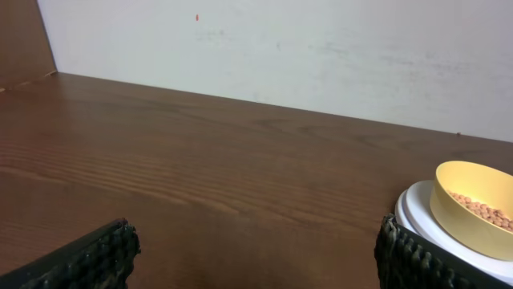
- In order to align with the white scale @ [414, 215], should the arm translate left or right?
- Right.
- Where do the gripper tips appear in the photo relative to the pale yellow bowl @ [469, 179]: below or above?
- Below.
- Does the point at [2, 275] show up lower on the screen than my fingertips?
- Yes.
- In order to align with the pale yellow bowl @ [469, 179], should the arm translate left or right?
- Right.
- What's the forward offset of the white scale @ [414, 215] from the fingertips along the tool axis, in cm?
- About 16.5 centimeters.
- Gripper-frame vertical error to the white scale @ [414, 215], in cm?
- Down 13.5 centimeters.
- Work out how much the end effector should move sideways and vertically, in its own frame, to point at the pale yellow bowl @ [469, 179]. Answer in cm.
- Right 25.9 centimeters / down 10.5 centimeters.
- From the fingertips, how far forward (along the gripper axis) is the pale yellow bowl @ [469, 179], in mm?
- About 196 millimeters.
